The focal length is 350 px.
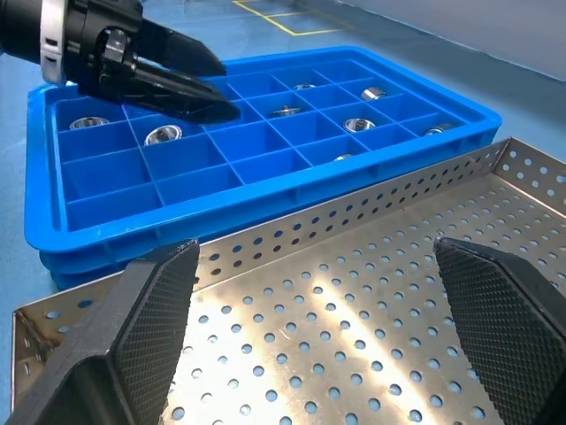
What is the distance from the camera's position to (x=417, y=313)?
23.6cm

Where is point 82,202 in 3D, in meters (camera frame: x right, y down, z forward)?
(-0.136, -0.006, 0.242)

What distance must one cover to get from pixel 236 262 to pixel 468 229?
0.204 metres

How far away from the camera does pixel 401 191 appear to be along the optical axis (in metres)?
0.295

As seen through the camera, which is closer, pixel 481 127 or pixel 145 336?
pixel 145 336

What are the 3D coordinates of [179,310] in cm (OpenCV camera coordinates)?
(-2.3, 2.4, 8.4)

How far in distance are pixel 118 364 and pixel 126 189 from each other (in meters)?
0.219

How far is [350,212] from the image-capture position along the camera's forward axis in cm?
27.4

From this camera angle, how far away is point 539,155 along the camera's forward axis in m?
0.327

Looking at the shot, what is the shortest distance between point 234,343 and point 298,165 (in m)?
0.160

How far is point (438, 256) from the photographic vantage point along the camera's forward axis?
9.9 centimetres

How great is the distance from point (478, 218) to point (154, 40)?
317 millimetres

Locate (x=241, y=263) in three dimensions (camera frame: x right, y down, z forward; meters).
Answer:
(-0.025, 0.036, 0.242)

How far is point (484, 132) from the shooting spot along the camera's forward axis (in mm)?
325

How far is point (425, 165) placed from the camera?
1.018 ft

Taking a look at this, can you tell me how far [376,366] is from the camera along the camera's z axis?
20.8 cm

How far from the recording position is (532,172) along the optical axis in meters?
0.334

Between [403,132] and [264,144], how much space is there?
13.8 centimetres

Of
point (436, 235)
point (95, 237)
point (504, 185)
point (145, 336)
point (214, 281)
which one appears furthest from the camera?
point (504, 185)

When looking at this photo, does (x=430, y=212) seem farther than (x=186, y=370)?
Yes

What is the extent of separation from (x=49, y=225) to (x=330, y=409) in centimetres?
19.0

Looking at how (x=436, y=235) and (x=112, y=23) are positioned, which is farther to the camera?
(x=436, y=235)

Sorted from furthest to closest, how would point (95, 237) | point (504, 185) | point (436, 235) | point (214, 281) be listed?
point (504, 185), point (436, 235), point (214, 281), point (95, 237)
